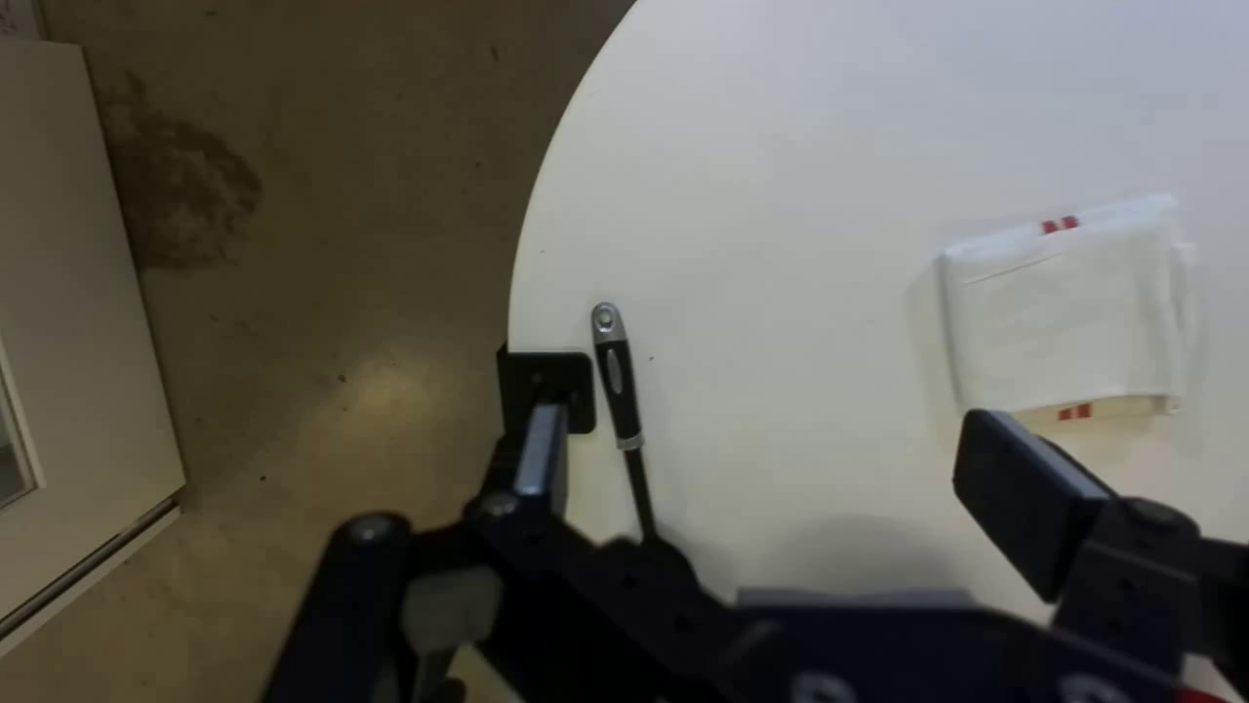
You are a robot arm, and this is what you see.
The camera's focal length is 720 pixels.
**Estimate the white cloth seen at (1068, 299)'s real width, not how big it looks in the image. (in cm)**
Approx. 19cm.

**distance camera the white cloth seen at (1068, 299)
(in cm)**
Approx. 57cm.

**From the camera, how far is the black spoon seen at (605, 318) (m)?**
Approx. 0.61m.

